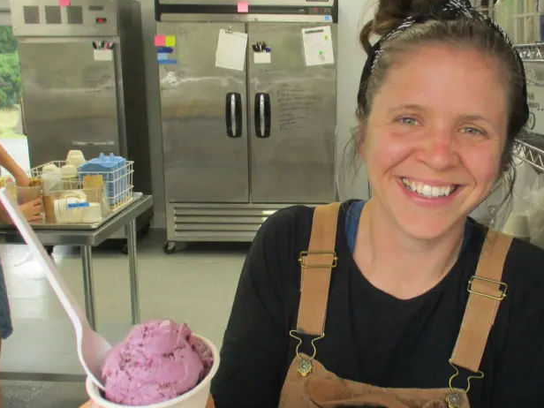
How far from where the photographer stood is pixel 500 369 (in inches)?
42.0

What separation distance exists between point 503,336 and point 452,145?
1.35 feet

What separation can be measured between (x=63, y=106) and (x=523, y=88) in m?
3.85

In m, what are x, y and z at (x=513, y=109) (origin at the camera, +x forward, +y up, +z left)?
(1.02, 0.18, -0.47)

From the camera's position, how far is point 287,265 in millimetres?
1138

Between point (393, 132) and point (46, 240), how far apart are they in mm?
1695

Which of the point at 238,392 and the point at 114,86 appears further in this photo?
the point at 114,86

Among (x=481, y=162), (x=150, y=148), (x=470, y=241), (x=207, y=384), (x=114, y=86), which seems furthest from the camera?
(x=150, y=148)

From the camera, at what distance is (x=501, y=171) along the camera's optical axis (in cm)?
104

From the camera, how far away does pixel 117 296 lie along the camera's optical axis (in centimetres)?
352

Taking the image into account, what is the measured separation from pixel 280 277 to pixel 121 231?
3.34m

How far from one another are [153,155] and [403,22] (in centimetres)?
406

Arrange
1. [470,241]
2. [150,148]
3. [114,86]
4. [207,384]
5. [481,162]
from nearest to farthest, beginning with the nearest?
[207,384] → [481,162] → [470,241] → [114,86] → [150,148]

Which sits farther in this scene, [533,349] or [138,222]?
[138,222]

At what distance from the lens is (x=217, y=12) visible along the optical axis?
398 centimetres

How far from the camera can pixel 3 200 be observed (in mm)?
683

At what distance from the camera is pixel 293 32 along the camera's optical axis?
3.97 m

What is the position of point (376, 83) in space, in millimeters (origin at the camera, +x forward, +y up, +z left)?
(1074, 247, -214)

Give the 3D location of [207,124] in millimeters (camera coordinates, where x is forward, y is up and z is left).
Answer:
(4139, 628, 510)

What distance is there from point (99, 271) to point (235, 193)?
3.95 ft

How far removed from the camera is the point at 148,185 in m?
4.82

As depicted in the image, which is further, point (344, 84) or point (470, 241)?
point (344, 84)

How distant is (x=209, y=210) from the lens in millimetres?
4316
